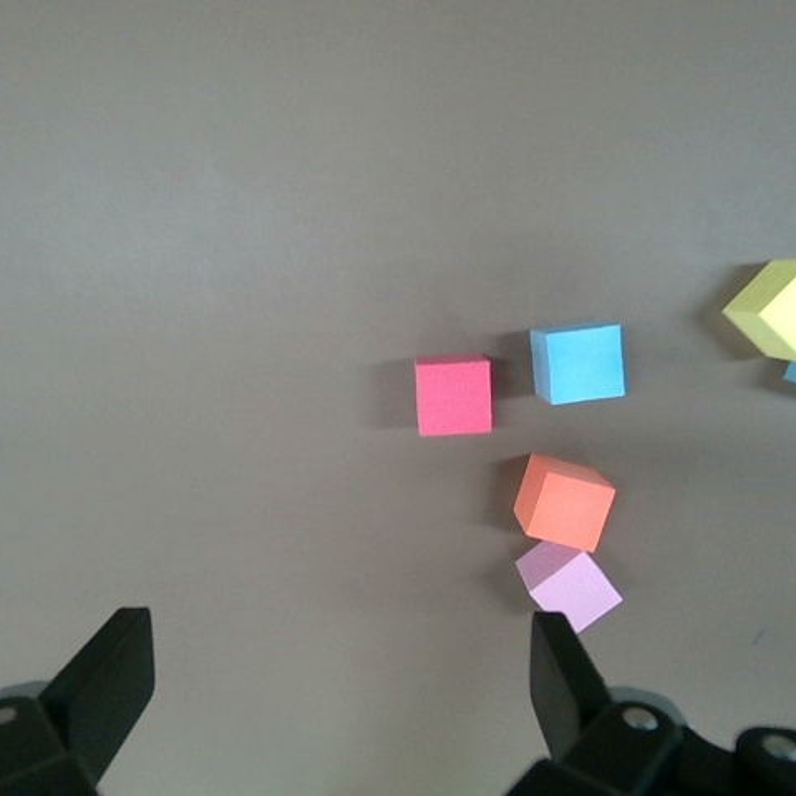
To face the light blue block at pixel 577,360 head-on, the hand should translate 17.1 centimeters to the right and 6.6 centimeters up.
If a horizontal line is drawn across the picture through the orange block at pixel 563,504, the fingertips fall below it.
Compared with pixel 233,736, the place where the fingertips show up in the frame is higher.
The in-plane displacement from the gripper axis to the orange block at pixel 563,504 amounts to 16.4 centimeters to the right and 5.7 centimeters down.
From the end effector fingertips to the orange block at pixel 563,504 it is 41.9 centimeters.
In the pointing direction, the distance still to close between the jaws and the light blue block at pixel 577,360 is 37.2 centimeters.
